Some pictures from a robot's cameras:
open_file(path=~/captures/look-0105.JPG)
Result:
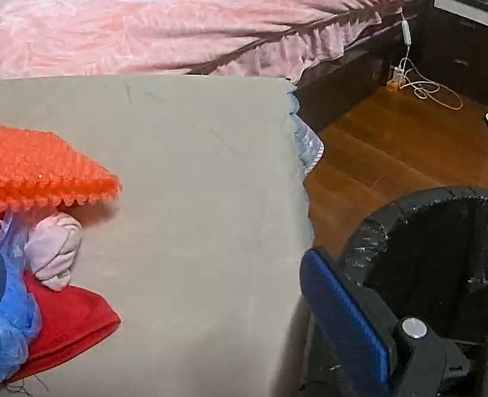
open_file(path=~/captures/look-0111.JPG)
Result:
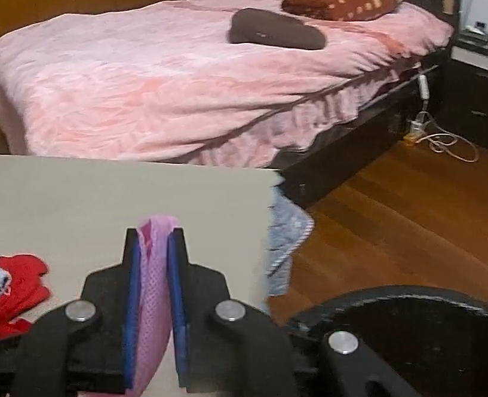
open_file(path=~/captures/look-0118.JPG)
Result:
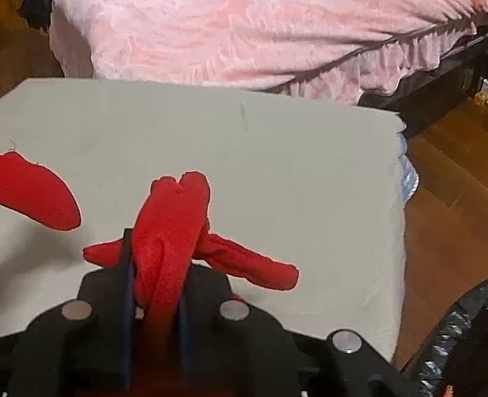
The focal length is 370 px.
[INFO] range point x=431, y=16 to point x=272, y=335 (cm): 111.2
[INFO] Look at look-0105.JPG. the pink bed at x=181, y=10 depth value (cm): 69.7
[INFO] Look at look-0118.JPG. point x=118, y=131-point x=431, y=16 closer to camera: point x=118, y=131
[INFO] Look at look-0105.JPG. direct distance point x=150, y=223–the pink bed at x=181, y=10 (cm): 60.8
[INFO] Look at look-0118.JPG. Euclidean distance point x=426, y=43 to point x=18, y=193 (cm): 112.2
